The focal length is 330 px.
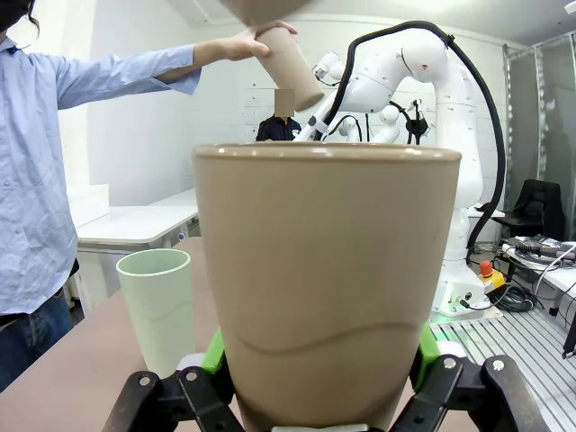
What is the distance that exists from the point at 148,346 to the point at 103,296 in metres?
1.813

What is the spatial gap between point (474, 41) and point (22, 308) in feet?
15.779

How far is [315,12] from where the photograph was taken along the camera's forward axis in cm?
317.1

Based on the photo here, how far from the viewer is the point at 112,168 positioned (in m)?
1.919

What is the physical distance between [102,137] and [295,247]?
83.54 inches

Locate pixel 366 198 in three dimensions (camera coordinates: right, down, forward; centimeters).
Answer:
(1.6, -0.5, 6.7)

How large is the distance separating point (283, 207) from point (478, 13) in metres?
4.095

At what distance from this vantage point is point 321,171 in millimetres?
65

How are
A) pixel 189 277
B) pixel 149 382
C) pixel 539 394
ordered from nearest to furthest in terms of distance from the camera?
1. pixel 149 382
2. pixel 189 277
3. pixel 539 394

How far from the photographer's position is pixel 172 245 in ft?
4.088

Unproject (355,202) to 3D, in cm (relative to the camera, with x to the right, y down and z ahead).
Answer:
(1.4, -0.4, 6.7)

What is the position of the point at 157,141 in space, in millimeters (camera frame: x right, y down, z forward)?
(-1108, -684, 2561)

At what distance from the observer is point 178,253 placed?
381 millimetres

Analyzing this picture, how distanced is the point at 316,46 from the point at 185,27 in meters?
1.413

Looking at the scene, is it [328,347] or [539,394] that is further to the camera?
[539,394]

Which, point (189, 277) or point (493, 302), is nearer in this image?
point (189, 277)

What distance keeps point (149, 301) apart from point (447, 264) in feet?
2.362

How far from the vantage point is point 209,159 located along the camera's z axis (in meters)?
0.073

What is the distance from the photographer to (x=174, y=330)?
1.122 ft

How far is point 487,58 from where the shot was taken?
132.69 inches

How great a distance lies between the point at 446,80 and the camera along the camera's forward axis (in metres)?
0.662

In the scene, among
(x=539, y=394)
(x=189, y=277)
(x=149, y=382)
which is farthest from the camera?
(x=539, y=394)

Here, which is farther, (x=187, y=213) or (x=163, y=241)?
(x=187, y=213)
